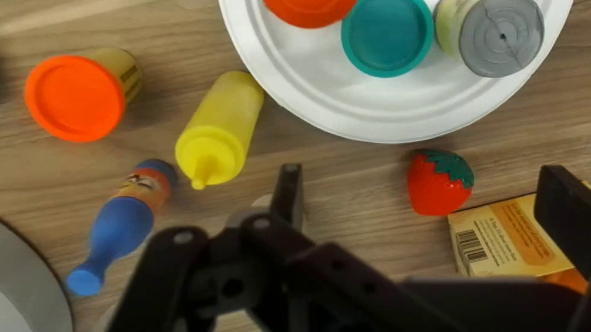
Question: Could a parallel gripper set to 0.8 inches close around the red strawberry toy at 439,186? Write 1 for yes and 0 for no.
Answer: 0

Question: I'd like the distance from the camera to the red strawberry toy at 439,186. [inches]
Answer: 11.6 inches

